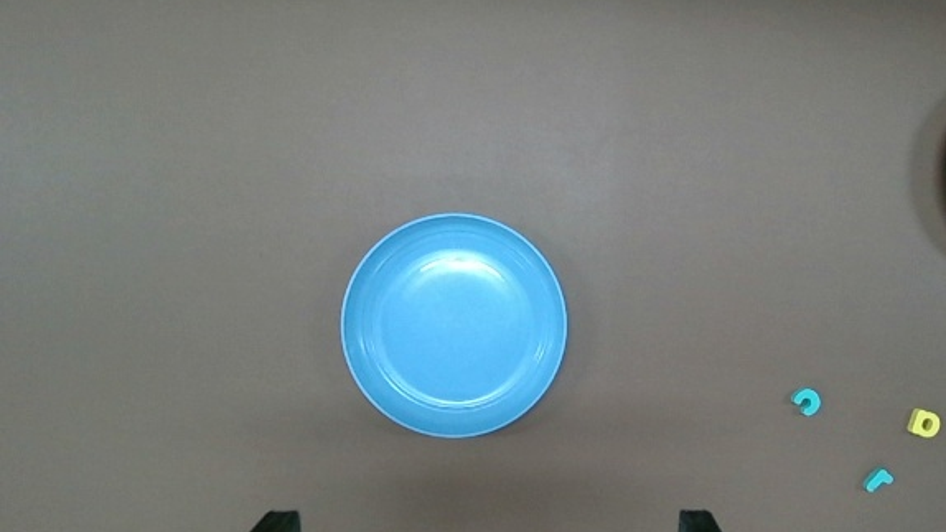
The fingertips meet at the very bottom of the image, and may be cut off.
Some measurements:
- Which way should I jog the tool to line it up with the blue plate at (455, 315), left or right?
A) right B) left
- B
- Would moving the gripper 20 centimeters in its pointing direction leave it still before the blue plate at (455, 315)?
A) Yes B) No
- A
